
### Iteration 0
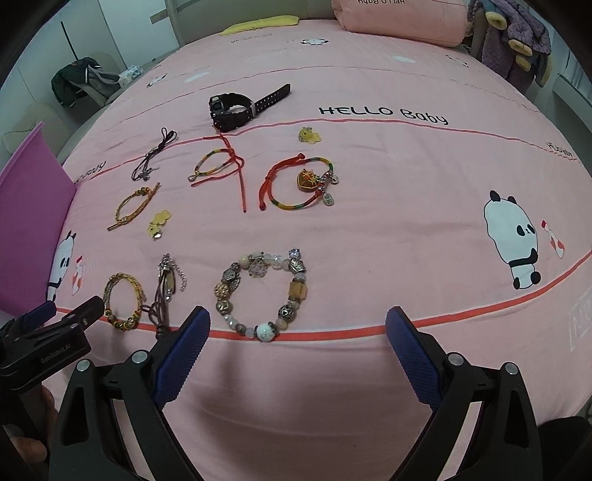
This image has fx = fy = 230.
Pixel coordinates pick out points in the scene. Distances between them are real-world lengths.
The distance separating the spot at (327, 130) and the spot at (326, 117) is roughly 3.4 cm.
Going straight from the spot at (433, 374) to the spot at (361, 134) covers 24.8 cm.
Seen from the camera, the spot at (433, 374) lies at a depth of 6.2 cm.
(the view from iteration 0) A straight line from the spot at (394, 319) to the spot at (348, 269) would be 5.4 cm long.

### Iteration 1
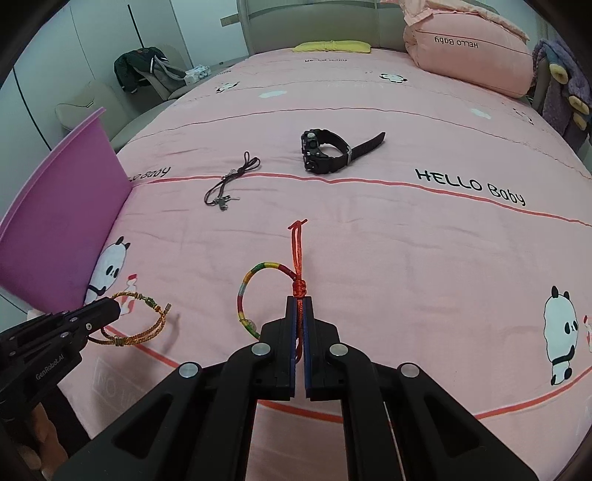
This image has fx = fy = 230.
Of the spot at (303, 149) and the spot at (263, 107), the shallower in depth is the spot at (303, 149).
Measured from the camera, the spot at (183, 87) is 102.3 cm away.
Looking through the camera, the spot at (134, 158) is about 43.6 cm away.
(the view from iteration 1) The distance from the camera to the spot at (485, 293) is 15.5 cm.
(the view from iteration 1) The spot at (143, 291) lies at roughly 21.0 cm from the camera.
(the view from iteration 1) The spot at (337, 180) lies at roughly 26.6 cm from the camera.
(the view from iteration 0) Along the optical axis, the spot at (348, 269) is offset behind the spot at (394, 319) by 4.6 cm.
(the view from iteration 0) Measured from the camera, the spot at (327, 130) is 23.8 cm away.
